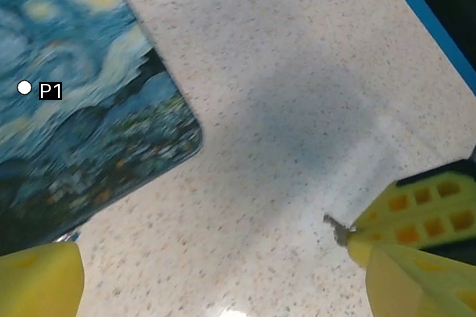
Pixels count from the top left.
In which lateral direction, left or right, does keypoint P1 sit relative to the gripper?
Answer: Left.
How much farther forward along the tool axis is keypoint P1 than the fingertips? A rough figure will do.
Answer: 0.10 metres.
